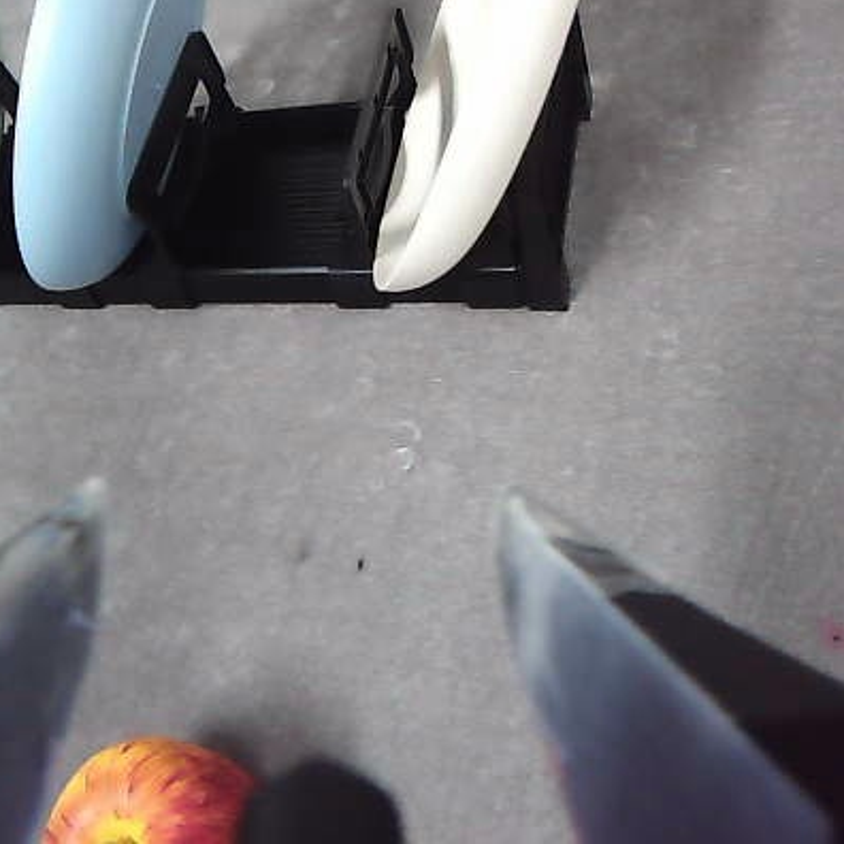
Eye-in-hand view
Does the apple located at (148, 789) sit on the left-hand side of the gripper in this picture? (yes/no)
yes
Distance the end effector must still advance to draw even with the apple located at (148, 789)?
0.10 m
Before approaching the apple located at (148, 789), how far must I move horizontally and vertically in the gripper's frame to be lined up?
0.05 m to the left, then 0.16 m down
